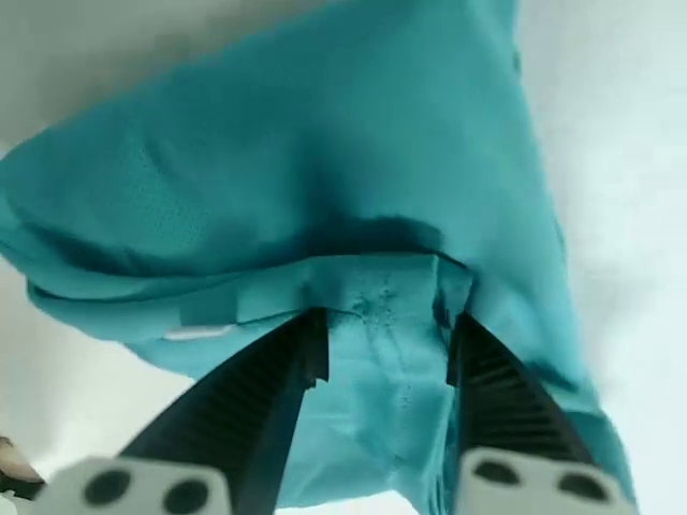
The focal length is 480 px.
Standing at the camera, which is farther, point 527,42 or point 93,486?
point 527,42

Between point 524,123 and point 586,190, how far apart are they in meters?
0.035

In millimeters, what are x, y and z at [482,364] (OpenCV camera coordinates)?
(29, 24, 108)

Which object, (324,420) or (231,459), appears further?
(324,420)

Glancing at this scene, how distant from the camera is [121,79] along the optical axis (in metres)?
0.136

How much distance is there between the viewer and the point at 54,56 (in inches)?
5.27

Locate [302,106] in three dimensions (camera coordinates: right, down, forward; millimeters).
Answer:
(-12, -37, 117)

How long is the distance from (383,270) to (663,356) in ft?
0.357

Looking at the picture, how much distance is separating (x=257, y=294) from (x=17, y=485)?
0.643ft

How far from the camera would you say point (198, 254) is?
0.426ft

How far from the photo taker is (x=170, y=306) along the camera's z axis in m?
0.128

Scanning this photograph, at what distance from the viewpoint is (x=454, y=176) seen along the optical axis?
0.123m

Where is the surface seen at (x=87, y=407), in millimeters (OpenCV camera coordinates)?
(-108, 61, 197)

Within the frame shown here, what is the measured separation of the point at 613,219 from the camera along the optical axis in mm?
143

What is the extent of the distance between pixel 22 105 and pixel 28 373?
10.8 cm

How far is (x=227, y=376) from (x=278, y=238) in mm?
43

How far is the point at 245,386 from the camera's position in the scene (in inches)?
3.95

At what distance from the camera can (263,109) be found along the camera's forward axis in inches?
4.63

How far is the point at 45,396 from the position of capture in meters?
0.196

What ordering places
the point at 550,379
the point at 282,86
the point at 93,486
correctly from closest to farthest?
the point at 93,486 < the point at 282,86 < the point at 550,379

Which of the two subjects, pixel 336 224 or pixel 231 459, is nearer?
pixel 231 459

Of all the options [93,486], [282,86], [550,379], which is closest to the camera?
[93,486]

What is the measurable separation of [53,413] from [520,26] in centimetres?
22.1
